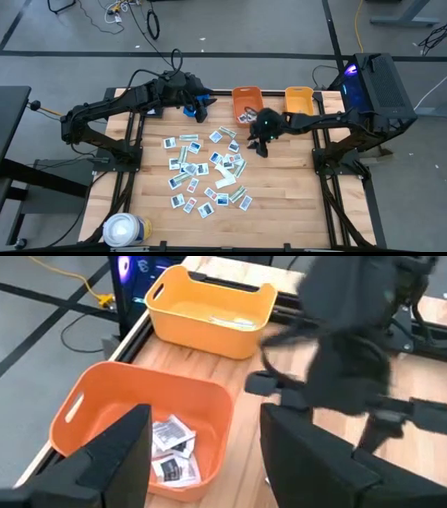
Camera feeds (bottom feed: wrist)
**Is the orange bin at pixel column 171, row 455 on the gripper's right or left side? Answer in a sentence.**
The lateral correction needed for the orange bin at pixel column 171, row 455 is to the left.

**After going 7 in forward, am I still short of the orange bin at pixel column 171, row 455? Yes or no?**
yes

